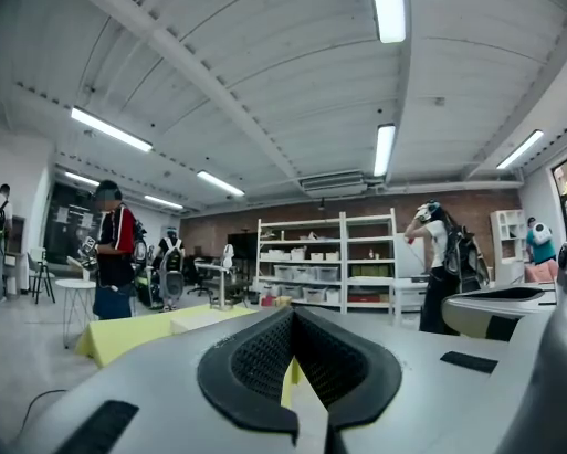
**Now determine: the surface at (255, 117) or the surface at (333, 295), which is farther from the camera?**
surface at (333, 295)

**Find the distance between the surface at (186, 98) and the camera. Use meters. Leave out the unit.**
1.61

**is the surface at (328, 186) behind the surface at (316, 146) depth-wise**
Yep

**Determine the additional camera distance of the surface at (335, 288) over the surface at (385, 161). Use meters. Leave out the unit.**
0.99

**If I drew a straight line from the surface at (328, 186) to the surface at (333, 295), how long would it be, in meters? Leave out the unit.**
2.24

